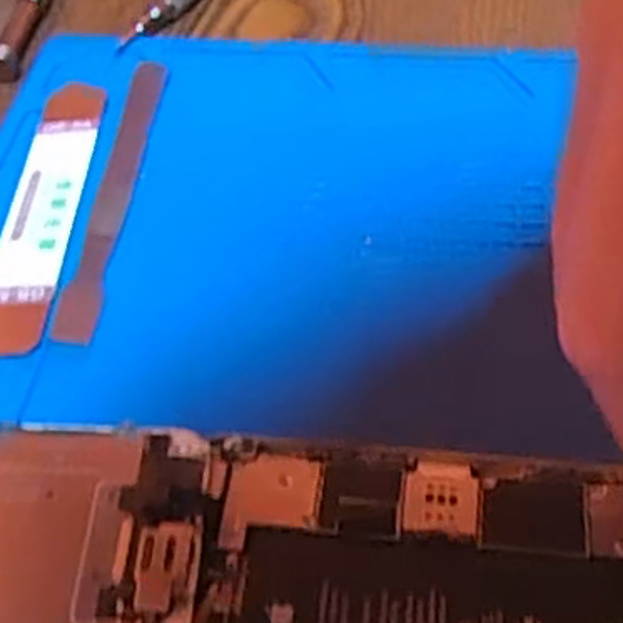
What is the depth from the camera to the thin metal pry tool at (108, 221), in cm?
29.5
